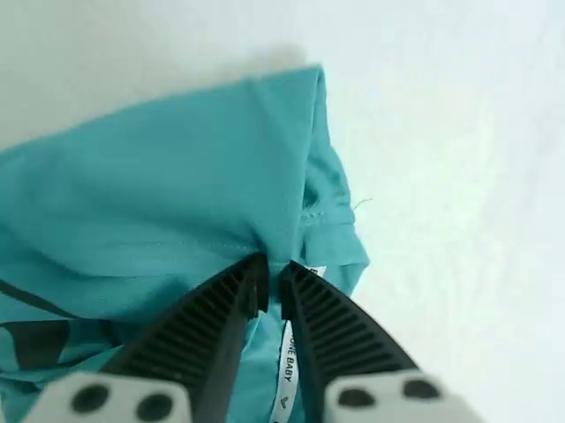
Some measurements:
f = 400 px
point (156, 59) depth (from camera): 15.3 centimetres
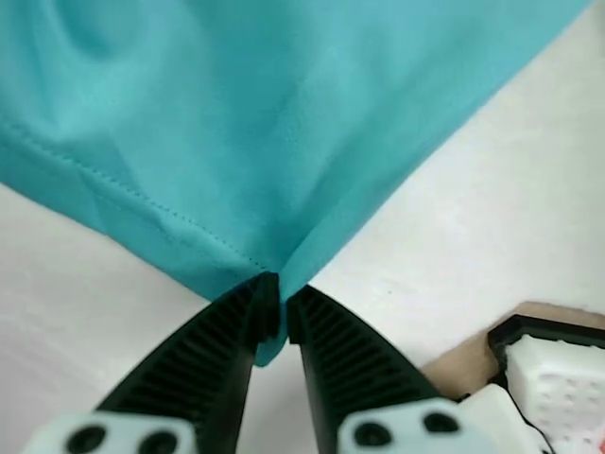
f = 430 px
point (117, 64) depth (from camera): 11.5 centimetres
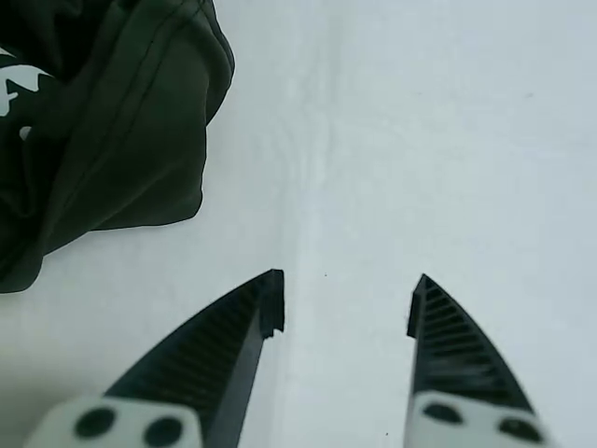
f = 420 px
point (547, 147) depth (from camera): 25.5 centimetres
